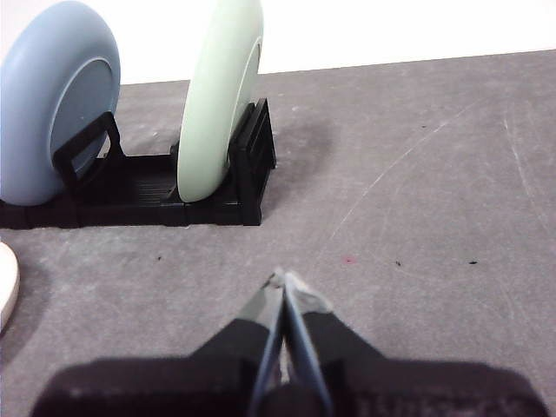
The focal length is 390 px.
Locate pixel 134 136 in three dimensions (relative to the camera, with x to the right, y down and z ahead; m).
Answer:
(-0.218, -0.102, 0.568)

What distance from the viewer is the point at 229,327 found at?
9.1 centimetres

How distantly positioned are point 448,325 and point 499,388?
212 mm

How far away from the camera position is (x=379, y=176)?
0.400 meters

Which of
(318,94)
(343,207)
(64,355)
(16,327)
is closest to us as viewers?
(64,355)

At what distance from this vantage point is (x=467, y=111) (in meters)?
0.503

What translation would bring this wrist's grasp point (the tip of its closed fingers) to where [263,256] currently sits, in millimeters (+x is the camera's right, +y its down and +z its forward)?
(-17, 15, 187)

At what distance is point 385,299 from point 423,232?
0.264 ft

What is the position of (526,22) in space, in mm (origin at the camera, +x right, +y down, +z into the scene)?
(402, -308, 650)

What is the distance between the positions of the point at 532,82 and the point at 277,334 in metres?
0.610

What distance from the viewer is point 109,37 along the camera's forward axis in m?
0.384

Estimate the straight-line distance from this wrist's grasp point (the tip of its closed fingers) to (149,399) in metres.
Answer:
0.083

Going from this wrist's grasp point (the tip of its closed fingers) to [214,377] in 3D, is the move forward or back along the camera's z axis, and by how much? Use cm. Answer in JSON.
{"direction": "back", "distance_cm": 7.9}

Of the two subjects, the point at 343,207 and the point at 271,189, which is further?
the point at 271,189

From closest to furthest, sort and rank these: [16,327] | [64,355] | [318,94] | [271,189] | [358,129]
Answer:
[64,355]
[16,327]
[271,189]
[358,129]
[318,94]

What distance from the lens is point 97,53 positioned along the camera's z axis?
1.174 ft

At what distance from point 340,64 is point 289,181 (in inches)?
16.03

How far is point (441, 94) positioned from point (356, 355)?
0.558 meters

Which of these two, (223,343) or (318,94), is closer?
(223,343)

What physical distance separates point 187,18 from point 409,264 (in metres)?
0.631

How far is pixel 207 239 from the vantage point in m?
0.348

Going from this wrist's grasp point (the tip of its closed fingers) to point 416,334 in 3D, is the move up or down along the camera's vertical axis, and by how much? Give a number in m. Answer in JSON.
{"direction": "down", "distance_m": 0.053}

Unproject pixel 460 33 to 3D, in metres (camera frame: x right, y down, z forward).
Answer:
(0.301, -0.298, 0.674)

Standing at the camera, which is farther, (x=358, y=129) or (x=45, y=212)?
(x=358, y=129)

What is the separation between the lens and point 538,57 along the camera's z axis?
2.095 feet

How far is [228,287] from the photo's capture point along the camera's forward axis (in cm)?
29.7

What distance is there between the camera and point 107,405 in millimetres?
53
